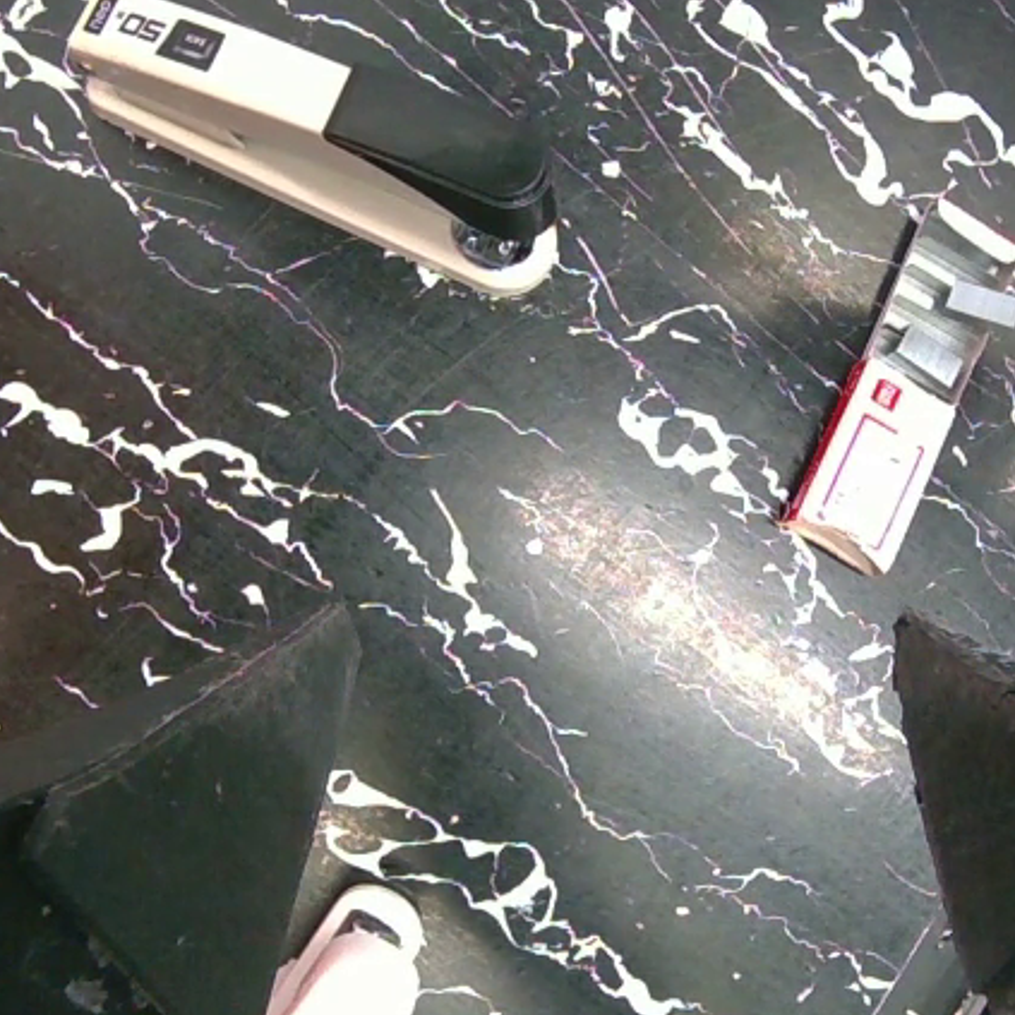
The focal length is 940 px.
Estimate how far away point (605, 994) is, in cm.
30.9
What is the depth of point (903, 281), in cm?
35.0
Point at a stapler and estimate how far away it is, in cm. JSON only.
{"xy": [389, 157], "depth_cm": 26.0}
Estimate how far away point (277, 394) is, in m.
0.301
